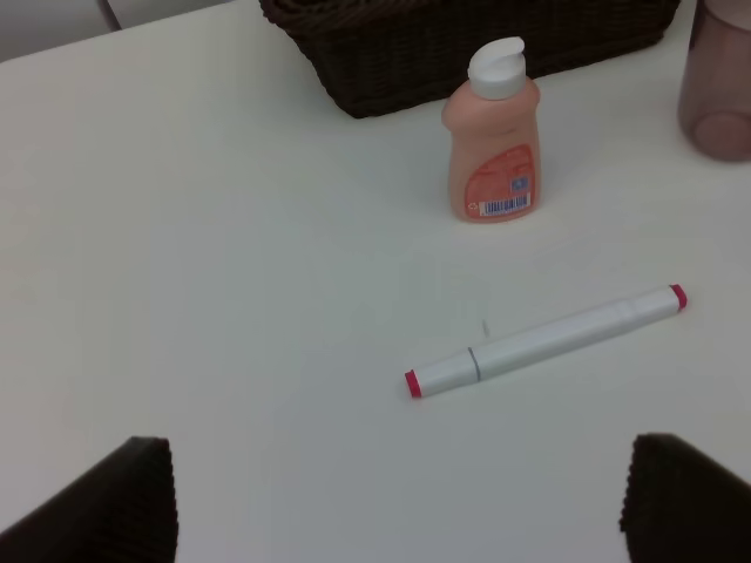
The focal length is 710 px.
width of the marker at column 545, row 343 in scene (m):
0.017
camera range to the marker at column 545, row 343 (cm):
38.1
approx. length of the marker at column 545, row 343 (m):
0.156
